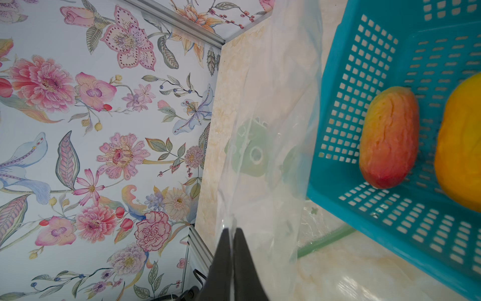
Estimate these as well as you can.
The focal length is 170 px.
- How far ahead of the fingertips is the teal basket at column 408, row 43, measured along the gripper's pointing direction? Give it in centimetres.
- 19.2 cm
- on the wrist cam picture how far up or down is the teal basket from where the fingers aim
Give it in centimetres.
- 10.0 cm up
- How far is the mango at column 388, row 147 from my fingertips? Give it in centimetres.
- 20.0 cm
